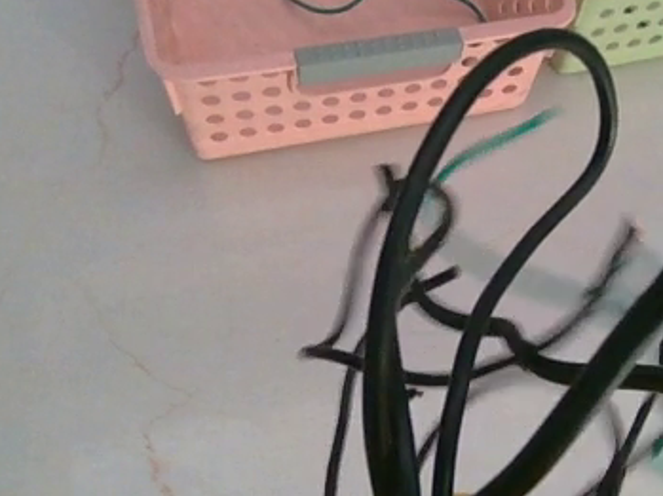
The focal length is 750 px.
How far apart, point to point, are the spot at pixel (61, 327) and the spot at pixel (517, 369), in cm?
My estimate is 22.1 cm.
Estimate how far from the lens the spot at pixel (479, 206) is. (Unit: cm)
The camera is 40.2 cm from the spot at pixel (479, 206).
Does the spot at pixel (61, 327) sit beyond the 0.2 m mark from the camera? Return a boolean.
True
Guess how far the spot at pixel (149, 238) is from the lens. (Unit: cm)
About 39.6 cm from the camera.
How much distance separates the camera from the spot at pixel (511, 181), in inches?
About 16.1 in from the camera.
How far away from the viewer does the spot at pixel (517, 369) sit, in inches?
Close to 14.1 in.
